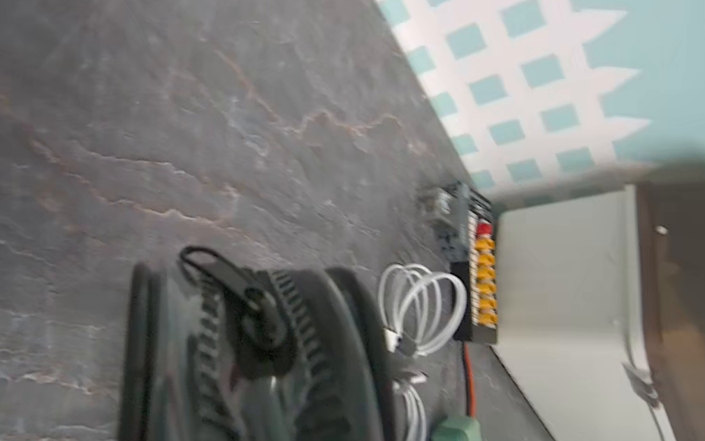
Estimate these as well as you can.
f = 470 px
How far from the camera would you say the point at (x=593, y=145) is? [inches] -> 22.3 inches
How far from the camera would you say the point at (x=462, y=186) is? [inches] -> 19.3 inches
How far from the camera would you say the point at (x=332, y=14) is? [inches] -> 14.6 inches
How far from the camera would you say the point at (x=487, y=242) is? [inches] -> 20.4 inches
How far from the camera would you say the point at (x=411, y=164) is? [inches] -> 17.9 inches
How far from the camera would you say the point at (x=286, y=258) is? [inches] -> 11.5 inches
